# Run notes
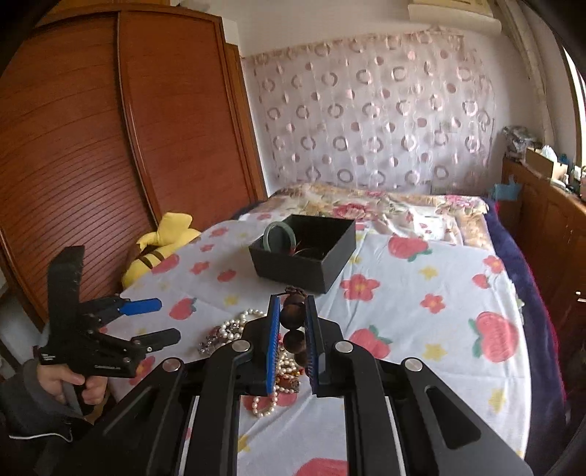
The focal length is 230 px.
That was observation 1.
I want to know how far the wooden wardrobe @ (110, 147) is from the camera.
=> 628 mm
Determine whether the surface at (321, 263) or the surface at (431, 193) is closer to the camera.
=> the surface at (321, 263)
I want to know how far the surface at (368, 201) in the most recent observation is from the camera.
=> 1268 mm
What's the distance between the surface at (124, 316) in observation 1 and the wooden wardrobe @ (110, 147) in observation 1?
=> 754 mm
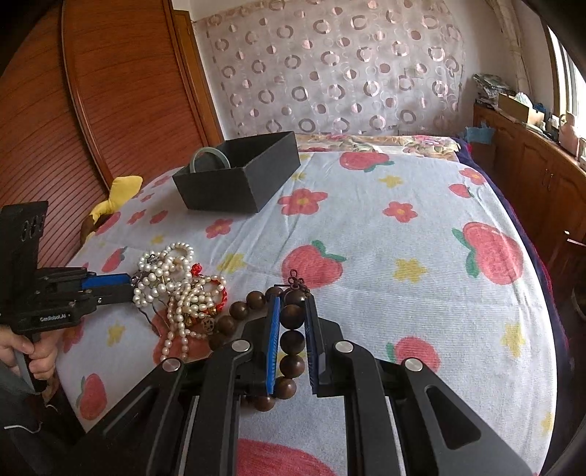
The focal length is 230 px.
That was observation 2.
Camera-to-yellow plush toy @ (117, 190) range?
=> 577 mm
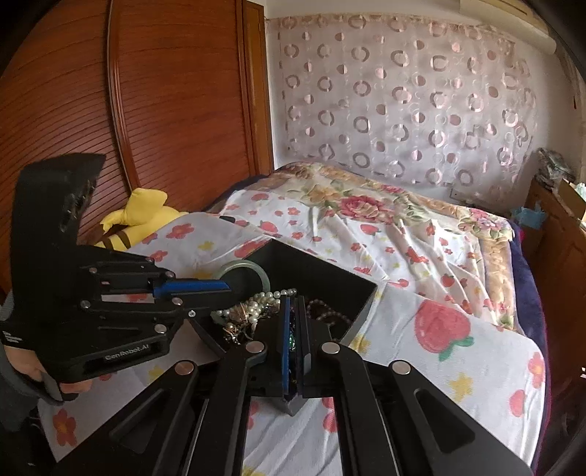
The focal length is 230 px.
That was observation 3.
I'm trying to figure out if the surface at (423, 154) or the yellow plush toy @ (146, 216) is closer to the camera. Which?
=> the yellow plush toy @ (146, 216)
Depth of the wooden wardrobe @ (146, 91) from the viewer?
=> 563 mm
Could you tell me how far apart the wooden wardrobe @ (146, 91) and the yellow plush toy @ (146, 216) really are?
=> 503 mm
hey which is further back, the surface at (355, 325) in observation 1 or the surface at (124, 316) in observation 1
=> the surface at (124, 316) in observation 1
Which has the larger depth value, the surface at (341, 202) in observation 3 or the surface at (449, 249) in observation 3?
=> the surface at (341, 202) in observation 3
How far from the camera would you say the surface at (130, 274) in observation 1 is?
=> 611 mm
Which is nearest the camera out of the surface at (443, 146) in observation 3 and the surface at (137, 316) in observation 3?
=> the surface at (137, 316) in observation 3
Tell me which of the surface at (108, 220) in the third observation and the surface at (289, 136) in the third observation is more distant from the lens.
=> the surface at (289, 136) in the third observation
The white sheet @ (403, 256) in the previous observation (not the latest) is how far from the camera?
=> 165 mm
